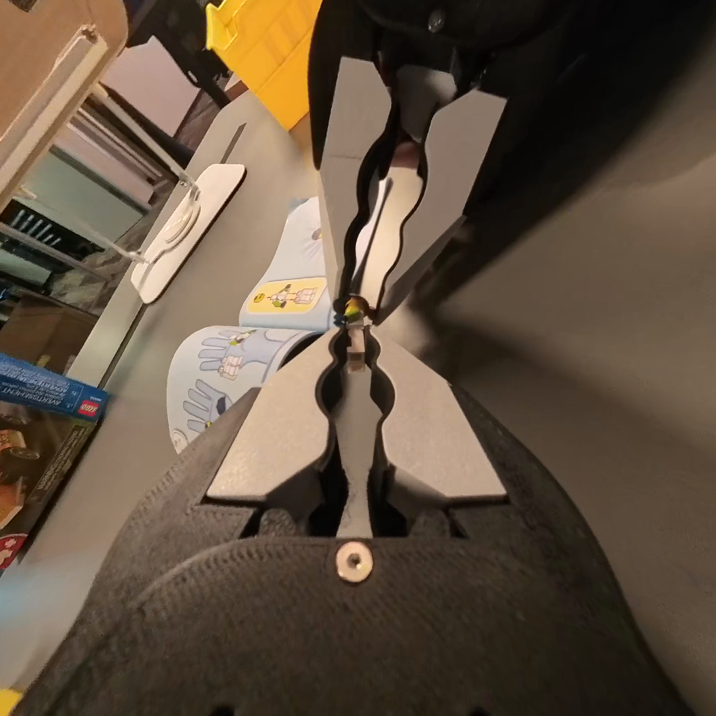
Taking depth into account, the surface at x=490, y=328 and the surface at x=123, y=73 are 211.4 inches apart.
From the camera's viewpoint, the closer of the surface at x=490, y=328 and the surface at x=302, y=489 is the surface at x=302, y=489.
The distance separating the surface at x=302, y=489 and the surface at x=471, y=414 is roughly 2.0 inches.
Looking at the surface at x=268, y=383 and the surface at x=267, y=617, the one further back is the surface at x=268, y=383.
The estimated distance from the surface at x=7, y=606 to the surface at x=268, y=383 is 16.6 inches.
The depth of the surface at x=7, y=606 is 11.2 inches.
